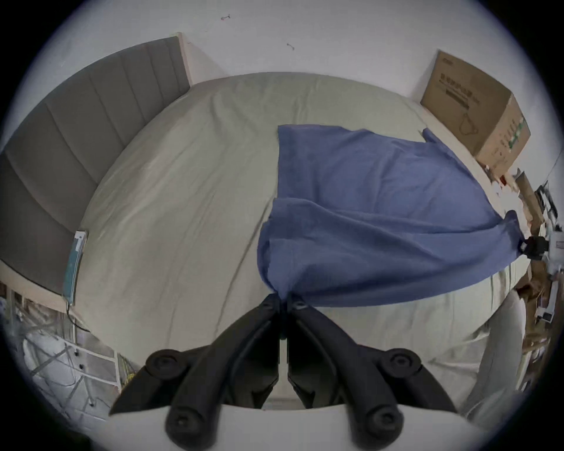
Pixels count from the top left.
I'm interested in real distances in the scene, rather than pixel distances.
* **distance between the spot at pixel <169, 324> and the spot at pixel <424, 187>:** 465 mm
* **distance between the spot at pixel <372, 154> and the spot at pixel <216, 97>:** 540 mm
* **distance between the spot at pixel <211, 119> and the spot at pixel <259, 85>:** 315 mm
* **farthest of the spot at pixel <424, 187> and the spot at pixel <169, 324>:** the spot at pixel <424, 187>
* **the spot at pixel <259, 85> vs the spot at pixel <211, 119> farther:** the spot at pixel <259, 85>
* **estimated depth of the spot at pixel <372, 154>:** 279 mm
